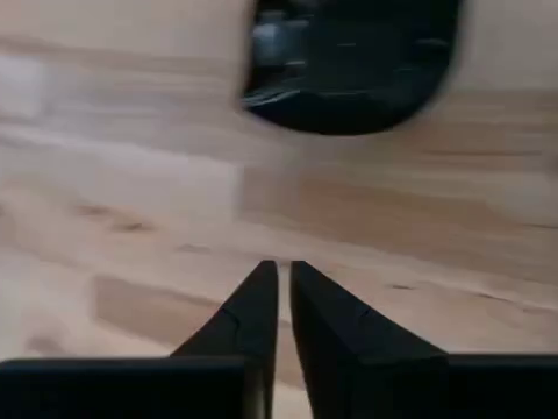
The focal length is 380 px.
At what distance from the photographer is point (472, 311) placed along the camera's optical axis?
198 millimetres

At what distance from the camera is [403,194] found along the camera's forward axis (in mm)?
195

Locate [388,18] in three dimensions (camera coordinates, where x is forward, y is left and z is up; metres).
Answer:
(0.161, -0.046, 0.080)

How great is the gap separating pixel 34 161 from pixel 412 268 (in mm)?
256

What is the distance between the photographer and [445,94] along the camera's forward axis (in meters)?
0.18

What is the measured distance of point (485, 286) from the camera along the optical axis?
0.19 metres

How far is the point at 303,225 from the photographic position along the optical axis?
212mm

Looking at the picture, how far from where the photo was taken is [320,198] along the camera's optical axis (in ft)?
0.68

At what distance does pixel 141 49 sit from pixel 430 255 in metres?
0.20

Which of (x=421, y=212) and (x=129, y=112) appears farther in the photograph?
(x=129, y=112)

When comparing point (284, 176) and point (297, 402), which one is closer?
point (284, 176)

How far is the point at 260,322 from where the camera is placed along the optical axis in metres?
0.07

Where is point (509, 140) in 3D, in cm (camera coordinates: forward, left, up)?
(17.8, -10.4, 3.1)

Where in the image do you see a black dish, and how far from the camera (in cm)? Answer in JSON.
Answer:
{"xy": [355, 70], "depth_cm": 16.7}

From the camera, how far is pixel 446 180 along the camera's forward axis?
0.19 meters

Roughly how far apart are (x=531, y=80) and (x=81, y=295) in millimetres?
298

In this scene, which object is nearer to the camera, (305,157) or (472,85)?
(472,85)
